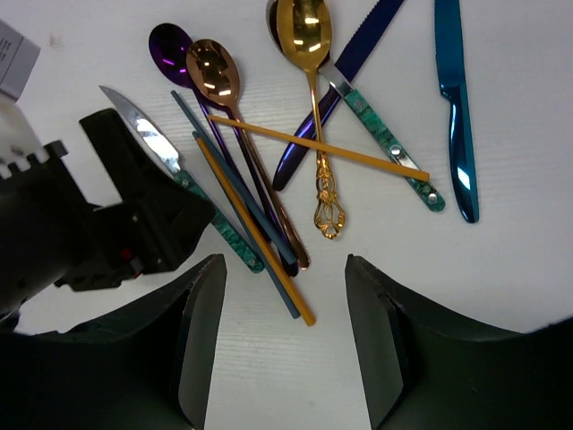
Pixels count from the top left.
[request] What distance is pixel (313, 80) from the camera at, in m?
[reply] About 0.28 m
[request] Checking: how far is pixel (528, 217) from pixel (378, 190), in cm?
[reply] About 11 cm
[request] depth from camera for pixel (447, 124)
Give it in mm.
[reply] About 268 mm
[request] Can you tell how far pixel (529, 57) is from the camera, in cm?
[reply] About 25 cm
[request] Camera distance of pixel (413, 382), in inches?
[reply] About 3 in
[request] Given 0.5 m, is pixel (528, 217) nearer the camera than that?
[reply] Yes
